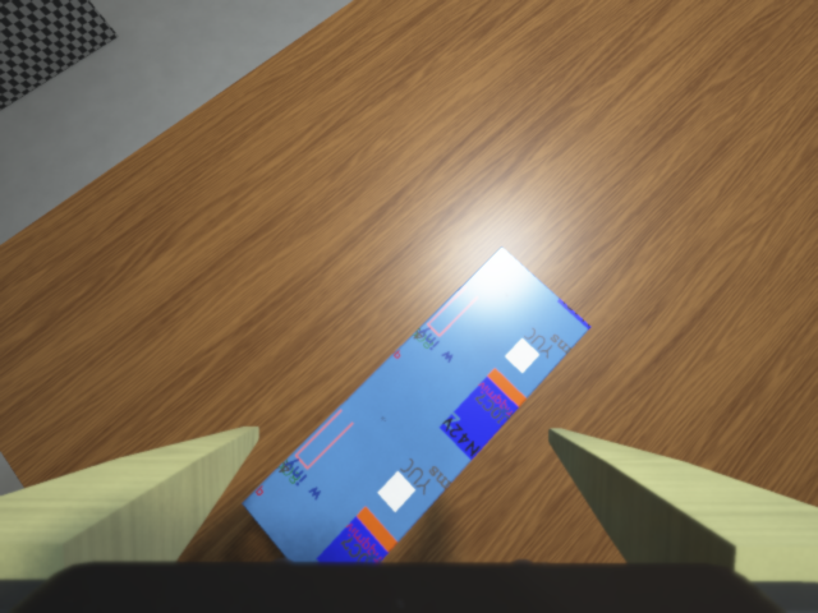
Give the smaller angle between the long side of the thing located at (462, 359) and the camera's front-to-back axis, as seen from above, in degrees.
42°
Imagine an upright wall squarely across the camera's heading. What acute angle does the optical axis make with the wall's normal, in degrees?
77°
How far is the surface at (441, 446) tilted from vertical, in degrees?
90°
